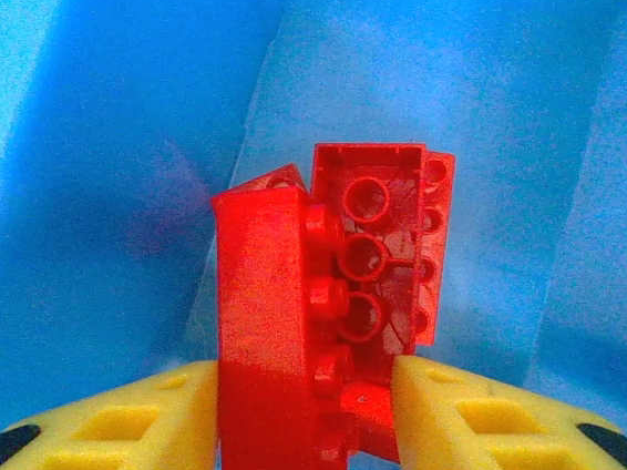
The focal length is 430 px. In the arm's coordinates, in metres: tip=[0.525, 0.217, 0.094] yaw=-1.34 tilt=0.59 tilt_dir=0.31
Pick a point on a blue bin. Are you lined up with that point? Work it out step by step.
Blue bin: pixel (92, 171)
Going straight down, the gripper lands at: (307, 379)
Gap right in the image ~ -0.037 m
Gap up in the image ~ 0.042 m
Image right, in the arm's axes = (cos(yaw), sin(yaw)) = (cos(-1.34), sin(-1.34)) = (0.229, -0.973)
Image up, in the arm's axes = (-sin(yaw), cos(yaw)) = (0.973, 0.229)
Move = gap right * image right + gap up * image up = -0.037 * (0.229, -0.973) + 0.042 * (0.973, 0.229) = (0.032, 0.046) m
Target = tip + move = (0.525, 0.217) + (0.032, 0.046) = (0.557, 0.263) m
Distance to move = sqrt(0.032**2 + 0.046**2) = 0.056 m
Lined up (within 0.02 m)? 0.056 >= 0.02, so no
